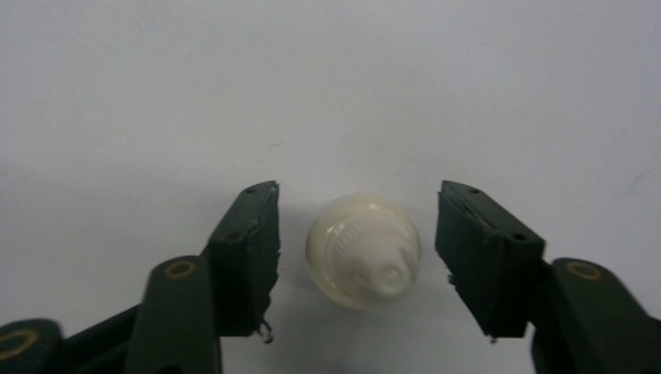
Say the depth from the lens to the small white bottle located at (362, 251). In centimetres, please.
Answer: Depth: 11.6 cm.
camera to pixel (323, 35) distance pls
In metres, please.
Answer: Pixel (323, 35) sits about 0.143 m away.
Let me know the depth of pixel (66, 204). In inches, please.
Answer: Depth: 5.4 in.
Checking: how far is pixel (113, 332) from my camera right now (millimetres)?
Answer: 63 mm.
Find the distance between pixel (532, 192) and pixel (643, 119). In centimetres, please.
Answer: roughly 5.8 cm
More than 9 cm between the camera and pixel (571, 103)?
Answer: Yes
